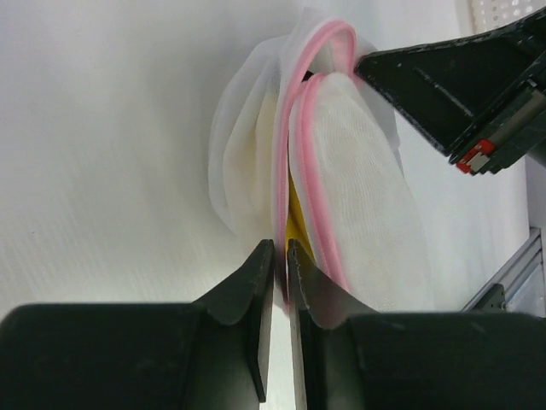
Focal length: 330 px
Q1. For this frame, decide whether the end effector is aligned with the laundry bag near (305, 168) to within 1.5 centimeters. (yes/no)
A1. No.

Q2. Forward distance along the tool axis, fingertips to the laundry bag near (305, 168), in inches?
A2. 0.6 inches.

